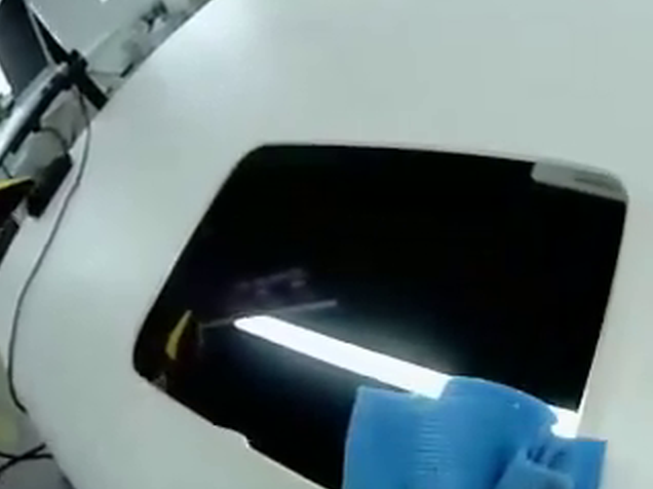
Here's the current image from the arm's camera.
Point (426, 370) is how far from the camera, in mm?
145 mm

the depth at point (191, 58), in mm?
533 mm

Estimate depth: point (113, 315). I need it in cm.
27.2 cm

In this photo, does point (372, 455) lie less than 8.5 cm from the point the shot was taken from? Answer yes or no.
no

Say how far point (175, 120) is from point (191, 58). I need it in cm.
17.9 cm

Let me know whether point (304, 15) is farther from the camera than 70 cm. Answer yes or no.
no

